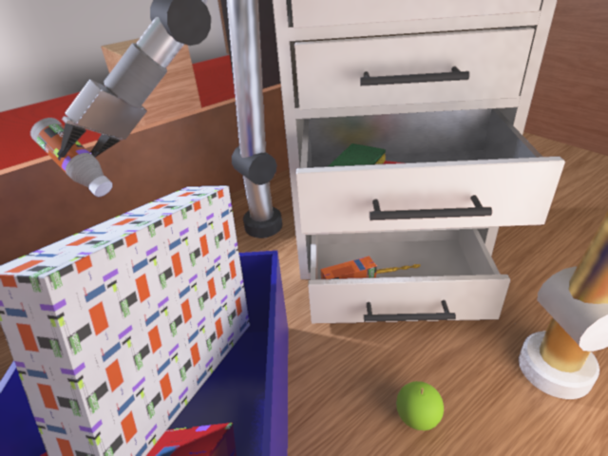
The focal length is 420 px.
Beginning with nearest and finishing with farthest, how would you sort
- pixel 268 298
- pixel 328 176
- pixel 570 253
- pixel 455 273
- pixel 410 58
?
pixel 328 176, pixel 410 58, pixel 268 298, pixel 455 273, pixel 570 253

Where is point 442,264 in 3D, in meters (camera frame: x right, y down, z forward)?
(0.259, 0.068, 0.784)

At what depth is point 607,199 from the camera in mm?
951

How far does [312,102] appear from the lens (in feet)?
1.927

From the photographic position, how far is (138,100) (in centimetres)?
62.4

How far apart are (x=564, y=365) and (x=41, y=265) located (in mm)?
621

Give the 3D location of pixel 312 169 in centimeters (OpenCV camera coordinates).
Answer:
(0.9, -6.8, 49.1)

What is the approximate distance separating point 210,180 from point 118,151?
9.01 inches

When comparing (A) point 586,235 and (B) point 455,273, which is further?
(A) point 586,235

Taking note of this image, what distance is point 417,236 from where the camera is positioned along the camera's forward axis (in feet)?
2.748

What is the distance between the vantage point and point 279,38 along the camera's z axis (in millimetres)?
550

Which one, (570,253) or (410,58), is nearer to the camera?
(410,58)

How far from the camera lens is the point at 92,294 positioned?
12.65 inches

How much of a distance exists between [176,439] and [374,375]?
297 millimetres

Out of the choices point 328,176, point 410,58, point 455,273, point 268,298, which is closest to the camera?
point 328,176

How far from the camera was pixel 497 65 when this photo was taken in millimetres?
551

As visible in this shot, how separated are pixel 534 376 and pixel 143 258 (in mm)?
542

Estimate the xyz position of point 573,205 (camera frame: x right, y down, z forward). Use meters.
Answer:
(0.603, -0.050, 0.939)

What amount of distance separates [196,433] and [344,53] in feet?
1.628

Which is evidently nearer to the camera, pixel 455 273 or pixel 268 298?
pixel 268 298

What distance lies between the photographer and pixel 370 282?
637 mm

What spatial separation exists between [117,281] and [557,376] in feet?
1.855

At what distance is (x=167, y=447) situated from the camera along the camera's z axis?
1.436ft
